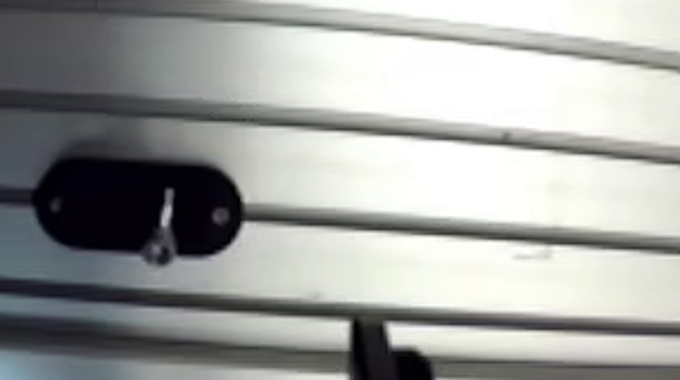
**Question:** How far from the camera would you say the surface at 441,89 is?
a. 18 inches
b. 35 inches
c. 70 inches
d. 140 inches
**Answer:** a

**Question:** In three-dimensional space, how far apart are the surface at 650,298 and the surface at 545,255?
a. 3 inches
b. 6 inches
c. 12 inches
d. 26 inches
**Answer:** a

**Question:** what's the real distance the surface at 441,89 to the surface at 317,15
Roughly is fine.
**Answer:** 3 inches

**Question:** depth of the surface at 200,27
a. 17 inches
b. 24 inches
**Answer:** a

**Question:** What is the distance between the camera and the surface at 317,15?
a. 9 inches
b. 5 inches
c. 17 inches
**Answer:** c

